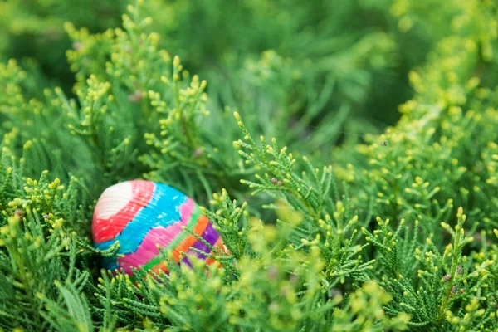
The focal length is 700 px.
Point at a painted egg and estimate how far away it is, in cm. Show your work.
Location: (150, 227)
Endpoints: (94, 217), (220, 238)
Span in pixels = √((220 − 94)² + (238 − 217)²) = 128 px
Physical span ≈ 5.3 cm
Depth = focal length × physical span / span in pixels = 700 × 5.3 / 128 = 29.0 cm
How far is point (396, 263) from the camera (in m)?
0.285
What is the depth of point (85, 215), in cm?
31.0
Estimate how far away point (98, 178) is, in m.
0.331
